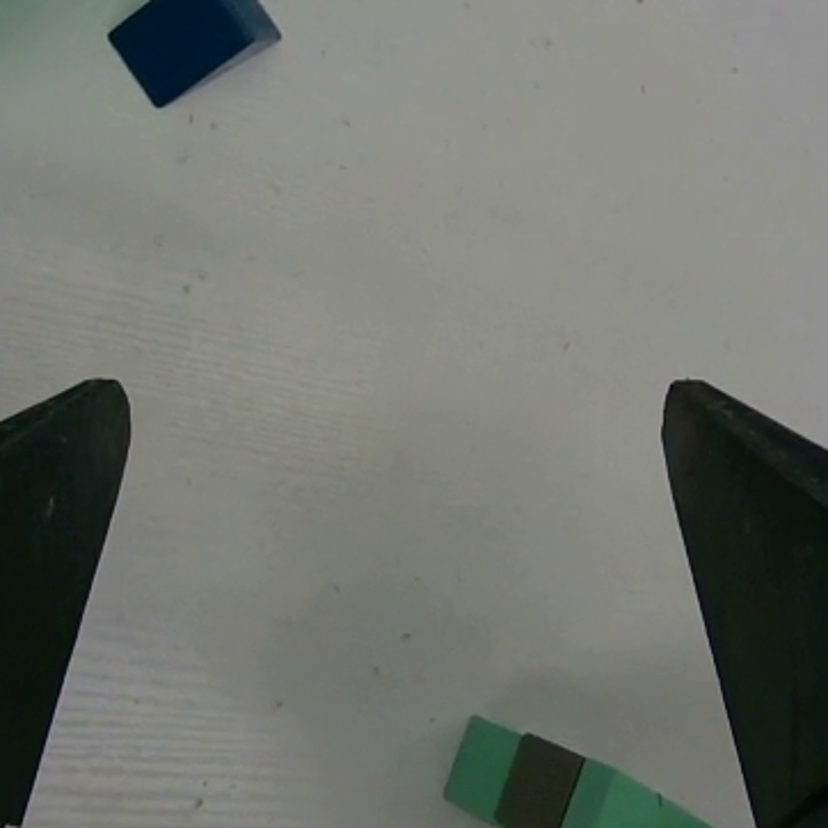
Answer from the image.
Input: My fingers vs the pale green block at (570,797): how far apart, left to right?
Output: right by 2.0 inches
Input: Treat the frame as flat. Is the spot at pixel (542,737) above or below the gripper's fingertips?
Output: below
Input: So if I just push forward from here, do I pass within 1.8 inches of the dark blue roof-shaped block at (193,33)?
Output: no
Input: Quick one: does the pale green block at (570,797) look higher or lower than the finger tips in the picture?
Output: lower
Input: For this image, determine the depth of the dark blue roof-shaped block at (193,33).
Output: 11.3 inches
